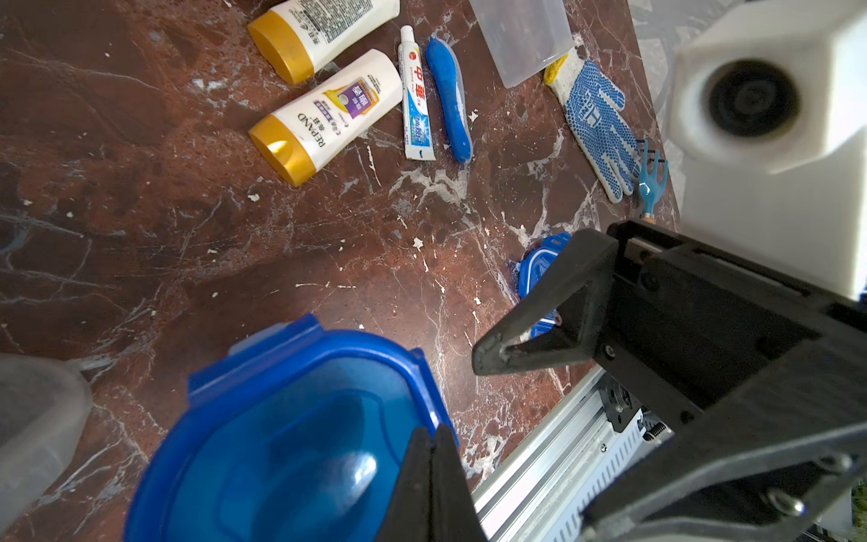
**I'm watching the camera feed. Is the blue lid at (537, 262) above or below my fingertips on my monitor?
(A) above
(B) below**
(A)

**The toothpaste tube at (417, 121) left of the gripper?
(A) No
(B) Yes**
(B)

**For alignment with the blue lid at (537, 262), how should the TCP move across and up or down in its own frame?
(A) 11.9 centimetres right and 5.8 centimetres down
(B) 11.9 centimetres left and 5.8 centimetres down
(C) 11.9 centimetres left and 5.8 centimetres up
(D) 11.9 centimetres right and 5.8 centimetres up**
(A)

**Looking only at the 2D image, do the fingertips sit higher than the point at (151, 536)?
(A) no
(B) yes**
(B)

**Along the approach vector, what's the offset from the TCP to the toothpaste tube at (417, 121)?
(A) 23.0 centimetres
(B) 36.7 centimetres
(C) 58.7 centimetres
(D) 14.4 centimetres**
(A)

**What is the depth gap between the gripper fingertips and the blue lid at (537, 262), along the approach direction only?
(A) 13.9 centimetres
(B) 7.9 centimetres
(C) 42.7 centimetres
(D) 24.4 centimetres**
(D)

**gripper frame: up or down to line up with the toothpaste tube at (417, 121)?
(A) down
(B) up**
(B)

